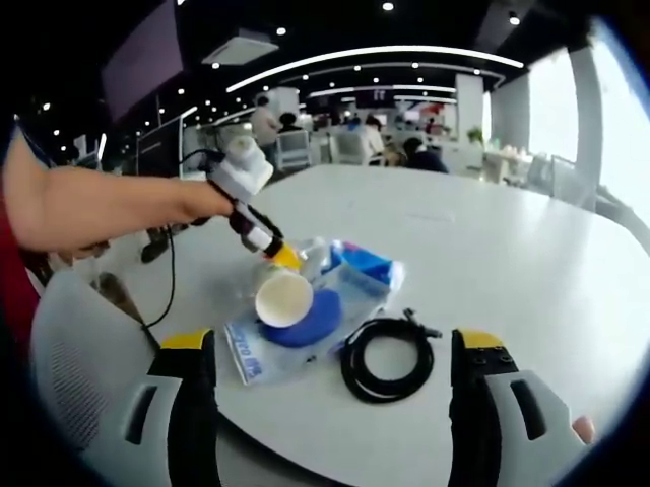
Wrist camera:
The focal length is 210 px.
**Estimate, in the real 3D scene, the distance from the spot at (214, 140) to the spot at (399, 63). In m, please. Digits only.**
4.94

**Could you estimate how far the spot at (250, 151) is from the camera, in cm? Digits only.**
23

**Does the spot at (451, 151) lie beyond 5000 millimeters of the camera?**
No.

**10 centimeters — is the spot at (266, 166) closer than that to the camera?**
No.

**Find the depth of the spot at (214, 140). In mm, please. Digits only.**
4475

